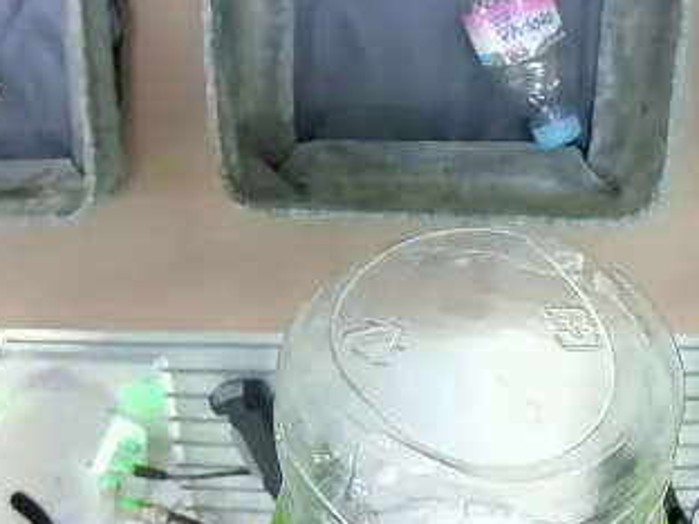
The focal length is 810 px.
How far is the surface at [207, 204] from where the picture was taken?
0.598 meters.

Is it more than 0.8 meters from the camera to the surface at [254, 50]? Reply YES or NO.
NO.

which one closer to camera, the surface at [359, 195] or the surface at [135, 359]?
The surface at [359, 195].

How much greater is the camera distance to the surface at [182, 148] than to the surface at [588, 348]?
0.480 meters.

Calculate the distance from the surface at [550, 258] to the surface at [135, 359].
0.756 meters.

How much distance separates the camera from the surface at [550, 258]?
0.113 meters.

